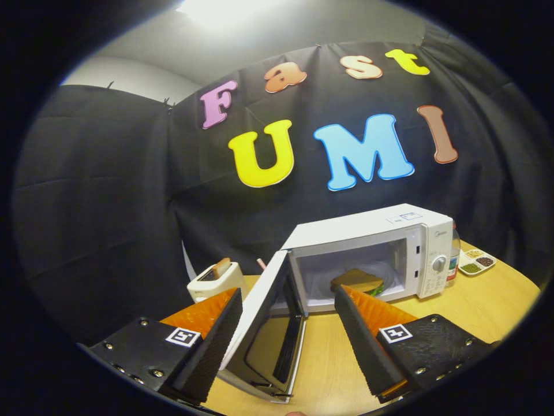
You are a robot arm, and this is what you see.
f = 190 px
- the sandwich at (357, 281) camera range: 0.423 meters
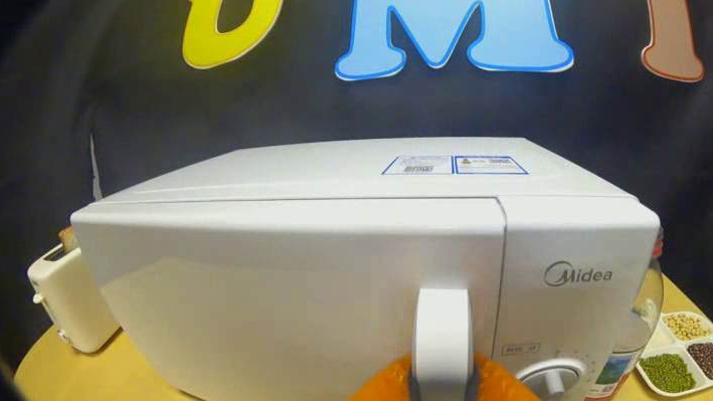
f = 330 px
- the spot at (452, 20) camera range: 0.402 meters
